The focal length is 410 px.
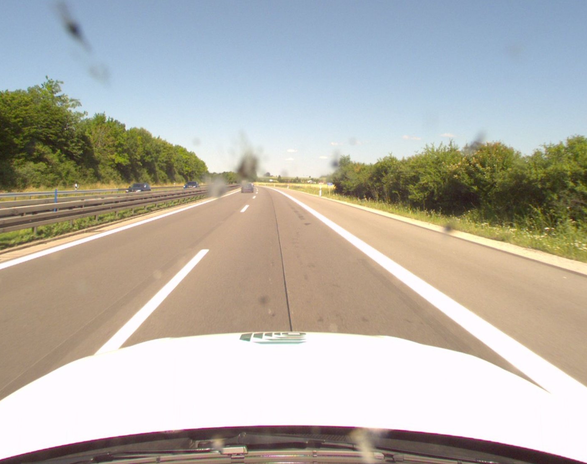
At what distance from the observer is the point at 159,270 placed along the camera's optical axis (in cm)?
704

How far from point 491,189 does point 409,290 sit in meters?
12.9

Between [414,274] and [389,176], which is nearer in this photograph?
[414,274]

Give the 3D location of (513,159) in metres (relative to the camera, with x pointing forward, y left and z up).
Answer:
(15.70, -8.25, 2.74)

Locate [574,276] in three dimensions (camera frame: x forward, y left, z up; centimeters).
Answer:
(665, -426, -63)

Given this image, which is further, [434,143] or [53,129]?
[53,129]

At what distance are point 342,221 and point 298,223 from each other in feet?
5.67

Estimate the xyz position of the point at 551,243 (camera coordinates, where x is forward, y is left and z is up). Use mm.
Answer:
(9805, -5838, -206)

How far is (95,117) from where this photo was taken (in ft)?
211

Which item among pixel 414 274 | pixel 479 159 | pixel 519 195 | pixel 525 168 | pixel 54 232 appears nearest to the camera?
pixel 414 274

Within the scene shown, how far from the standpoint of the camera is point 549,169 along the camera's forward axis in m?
12.9

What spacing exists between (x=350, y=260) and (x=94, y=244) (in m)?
6.49

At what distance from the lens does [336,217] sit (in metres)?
17.1

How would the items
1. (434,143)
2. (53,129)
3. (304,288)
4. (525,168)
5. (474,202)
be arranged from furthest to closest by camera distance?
(53,129), (434,143), (474,202), (525,168), (304,288)

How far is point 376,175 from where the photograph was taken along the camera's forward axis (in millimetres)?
31233

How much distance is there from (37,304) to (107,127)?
218ft

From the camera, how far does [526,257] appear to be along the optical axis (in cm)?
818

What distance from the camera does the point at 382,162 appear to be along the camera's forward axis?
29.7m

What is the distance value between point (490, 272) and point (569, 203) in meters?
7.41

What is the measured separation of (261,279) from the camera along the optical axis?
6347 mm

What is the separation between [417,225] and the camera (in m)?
14.0

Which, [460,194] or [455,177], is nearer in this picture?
[455,177]

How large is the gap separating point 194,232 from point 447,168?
11.8m
